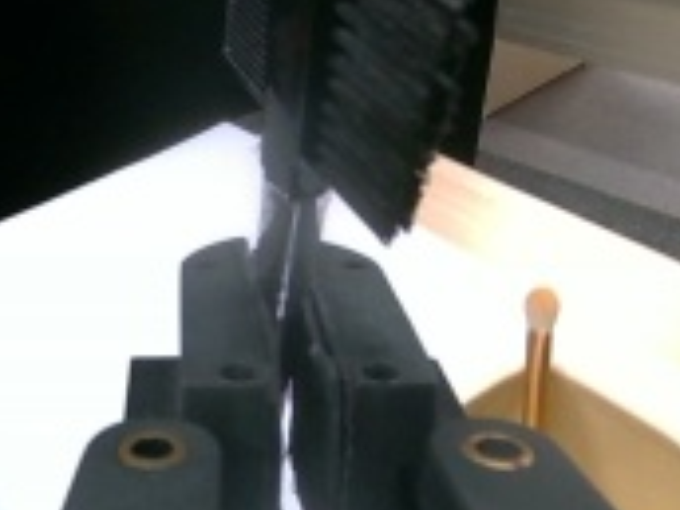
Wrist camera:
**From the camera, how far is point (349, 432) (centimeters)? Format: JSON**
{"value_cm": 7.8}

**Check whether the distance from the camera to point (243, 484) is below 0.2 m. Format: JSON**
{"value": true}

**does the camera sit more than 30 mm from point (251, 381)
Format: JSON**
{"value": true}

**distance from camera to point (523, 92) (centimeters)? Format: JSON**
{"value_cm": 209.4}

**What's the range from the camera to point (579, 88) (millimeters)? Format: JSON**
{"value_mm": 2134}

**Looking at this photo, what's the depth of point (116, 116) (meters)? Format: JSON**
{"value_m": 1.225}

